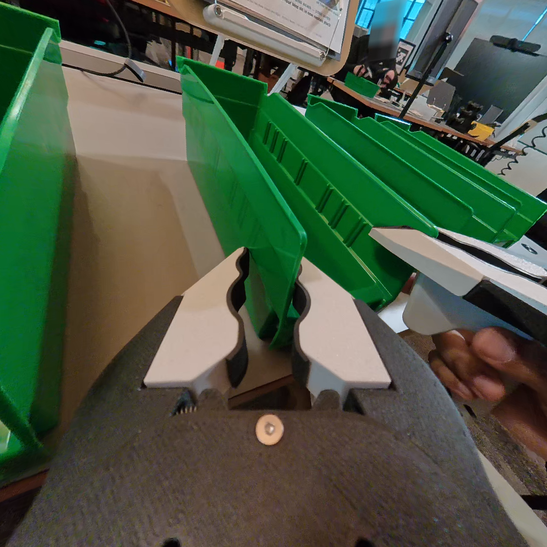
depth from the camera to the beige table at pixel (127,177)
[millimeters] I'd say 246 millimetres.
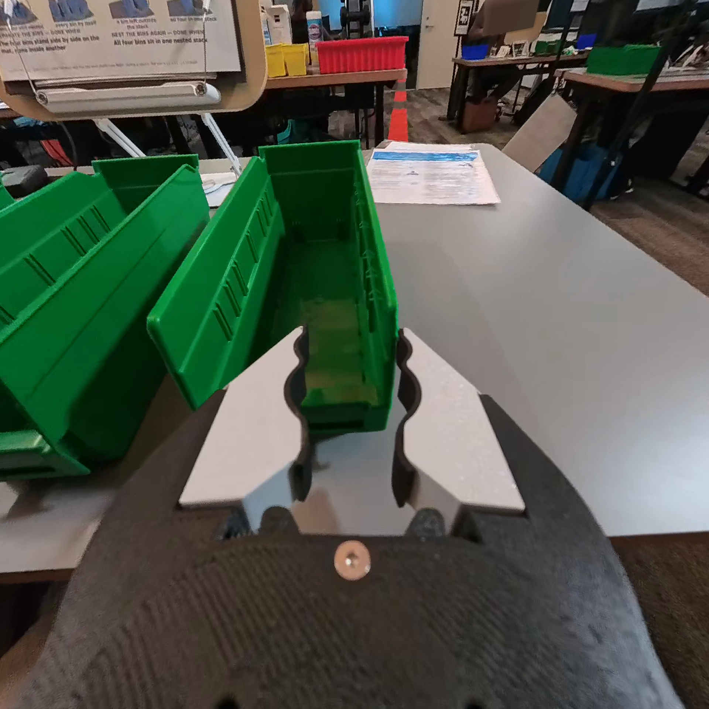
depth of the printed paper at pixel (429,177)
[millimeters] I'd say 519 millimetres.
